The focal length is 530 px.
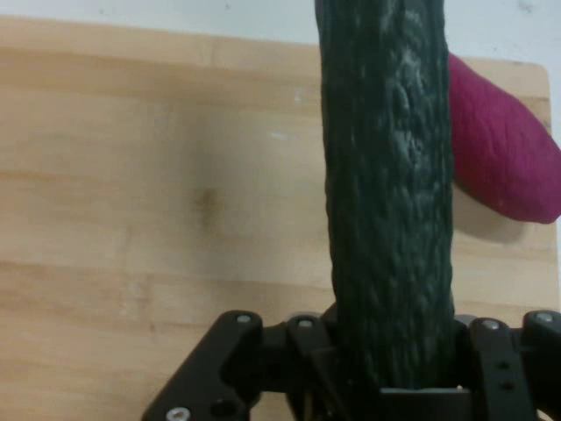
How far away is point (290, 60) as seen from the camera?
0.301m

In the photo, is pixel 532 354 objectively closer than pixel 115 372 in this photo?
Yes

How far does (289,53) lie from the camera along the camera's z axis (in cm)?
30.2

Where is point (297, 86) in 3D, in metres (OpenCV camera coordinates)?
(0.009, -0.069, 0.297)

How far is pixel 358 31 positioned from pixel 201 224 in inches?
6.83

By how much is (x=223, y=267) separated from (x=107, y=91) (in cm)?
11.5

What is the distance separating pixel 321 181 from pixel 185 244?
0.260 feet

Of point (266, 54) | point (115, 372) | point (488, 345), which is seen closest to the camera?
point (488, 345)

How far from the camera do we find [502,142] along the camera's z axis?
243 mm

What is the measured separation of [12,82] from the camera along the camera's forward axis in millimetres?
288

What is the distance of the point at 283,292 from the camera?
0.885 ft

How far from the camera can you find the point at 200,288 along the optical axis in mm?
268

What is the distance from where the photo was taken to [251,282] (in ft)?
0.886

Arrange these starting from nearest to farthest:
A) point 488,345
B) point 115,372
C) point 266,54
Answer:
point 488,345 < point 115,372 < point 266,54

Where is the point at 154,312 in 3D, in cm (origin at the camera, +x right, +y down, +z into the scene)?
(-6.3, 5.1, 26.4)

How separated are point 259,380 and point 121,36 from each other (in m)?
0.230

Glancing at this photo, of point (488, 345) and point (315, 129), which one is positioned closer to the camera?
point (488, 345)

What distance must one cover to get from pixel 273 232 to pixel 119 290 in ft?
0.269

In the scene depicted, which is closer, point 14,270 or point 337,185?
point 337,185

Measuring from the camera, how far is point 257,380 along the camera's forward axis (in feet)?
0.448

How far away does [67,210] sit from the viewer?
274mm

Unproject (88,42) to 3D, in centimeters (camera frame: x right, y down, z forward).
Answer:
(-10.6, -9.3, 29.6)

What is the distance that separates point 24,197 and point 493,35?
278 millimetres
